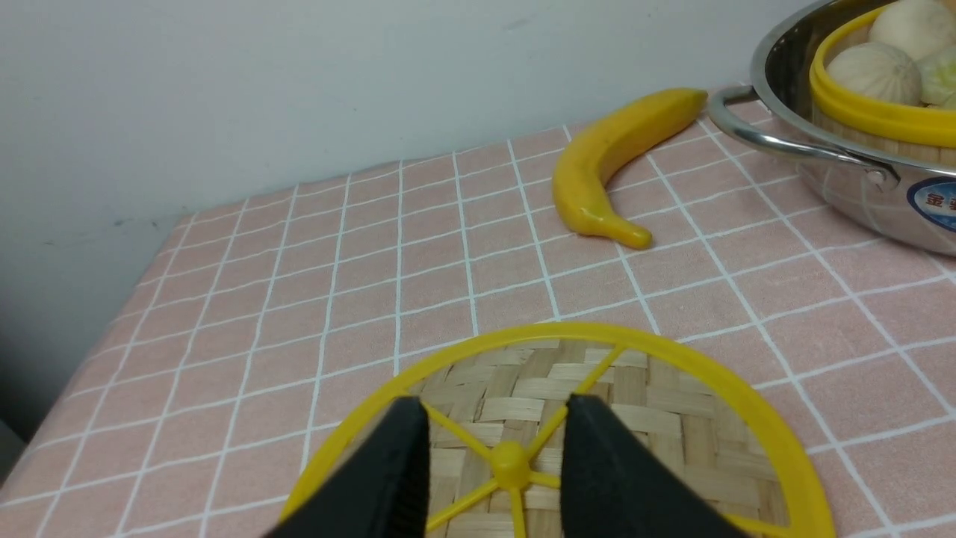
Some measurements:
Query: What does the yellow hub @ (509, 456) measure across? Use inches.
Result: 0.6 in
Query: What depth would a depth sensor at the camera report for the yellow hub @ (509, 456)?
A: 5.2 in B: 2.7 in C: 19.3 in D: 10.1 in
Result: D
